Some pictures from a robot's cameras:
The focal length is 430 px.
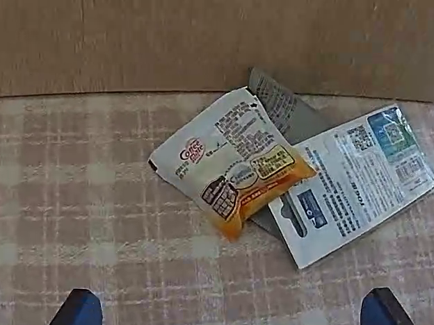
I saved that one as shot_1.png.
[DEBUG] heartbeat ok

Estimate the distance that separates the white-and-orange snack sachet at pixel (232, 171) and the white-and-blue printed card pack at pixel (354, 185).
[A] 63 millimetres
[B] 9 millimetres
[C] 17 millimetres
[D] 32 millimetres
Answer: [A]
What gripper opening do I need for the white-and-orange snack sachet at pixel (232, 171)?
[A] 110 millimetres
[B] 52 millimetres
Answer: [B]
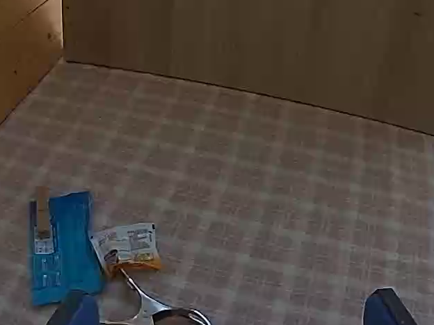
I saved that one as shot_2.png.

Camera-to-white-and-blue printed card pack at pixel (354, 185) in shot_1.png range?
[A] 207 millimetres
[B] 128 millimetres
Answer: [A]
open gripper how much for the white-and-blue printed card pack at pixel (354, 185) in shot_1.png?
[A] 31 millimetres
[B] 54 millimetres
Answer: [B]
